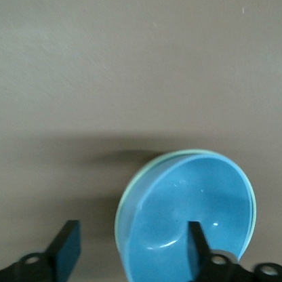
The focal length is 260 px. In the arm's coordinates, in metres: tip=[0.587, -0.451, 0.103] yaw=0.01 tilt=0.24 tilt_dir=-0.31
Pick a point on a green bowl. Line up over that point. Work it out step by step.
Green bowl: at (123, 200)
Where the gripper would land: (115, 179)
Gap right in the image ≈ 0.004 m
Gap up in the image ≈ -0.016 m
Image right, in the arm's axes = (cos(yaw), sin(yaw)) = (cos(0.01), sin(0.01)) = (1.000, 0.010)
Image up, in the arm's axes = (-sin(yaw), cos(yaw)) = (-0.010, 1.000)
Move = gap right * image right + gap up * image up = 0.004 * (1.000, 0.010) + (-0.016) * (-0.010, 1.000) = (0.004, -0.016) m
Target = tip + move = (0.587, -0.451) + (0.004, -0.016) = (0.591, -0.467) m
Length of the move = sqrt(0.004^2 + (-0.016)^2) = 0.016 m
Lined up already (within 0.02 m)? 0.016 < 0.02, so yes
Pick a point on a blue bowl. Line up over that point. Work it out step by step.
Blue bowl: at (196, 201)
Where the gripper would land: (115, 179)
Gap right in the image ≈ 0.078 m
Gap up in the image ≈ -0.025 m
Image right, in the arm's axes = (cos(yaw), sin(yaw)) = (cos(0.01), sin(0.01)) = (1.000, 0.010)
Image up, in the arm's axes = (-sin(yaw), cos(yaw)) = (-0.010, 1.000)
Move = gap right * image right + gap up * image up = 0.078 * (1.000, 0.010) + (-0.025) * (-0.010, 1.000) = (0.078, -0.024) m
Target = tip + move = (0.587, -0.451) + (0.078, -0.024) = (0.665, -0.475) m
Length of the move = sqrt(0.078^2 + (-0.024)^2) = 0.082 m
Lined up already (within 0.02 m)? 0.082 >= 0.02, so no
